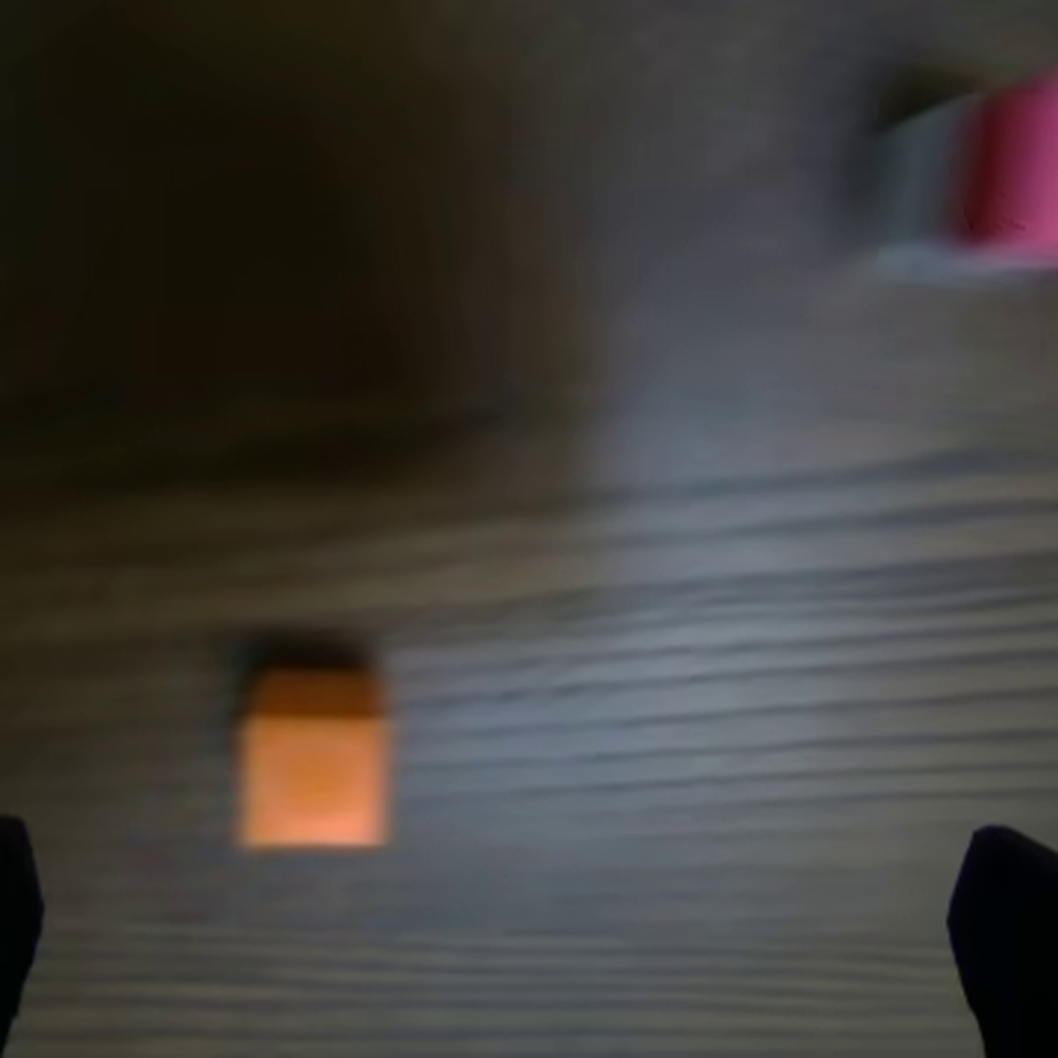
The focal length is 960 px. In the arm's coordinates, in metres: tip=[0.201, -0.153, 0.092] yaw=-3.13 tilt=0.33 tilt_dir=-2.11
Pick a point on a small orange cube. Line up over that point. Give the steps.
Small orange cube: pixel (315, 724)
Spot straight below the gripper: (427, 613)
Error right in the picture ~ -0.022 m
Error up in the picture ~ -0.016 m
Picture right, in the arm's axes = (cos(yaw), sin(yaw)) = (cos(-3.13), sin(-3.13)) = (-1.000, -0.012)
Picture up, in the arm's axes = (-sin(yaw), cos(yaw)) = (0.012, -1.000)
Move = error right * picture right + error up * picture up = -0.022 * (-1.000, -0.012) + (-0.016) * (0.012, -1.000) = (0.022, 0.016) m
Goal = tip + move = (0.201, -0.153) + (0.022, 0.016) = (0.223, -0.137) m
Length of the move = sqrt(0.022**2 + 0.016**2) = 0.027 m
Already lined up (within 0.02 m)? 0.027 >= 0.02, so no
